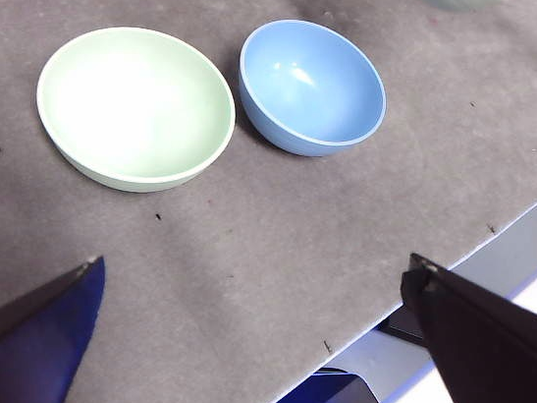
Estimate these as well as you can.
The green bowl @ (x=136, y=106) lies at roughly 381 mm from the camera.
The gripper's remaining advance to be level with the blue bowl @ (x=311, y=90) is 338 mm.
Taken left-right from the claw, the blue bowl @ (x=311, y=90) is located 56 mm right.
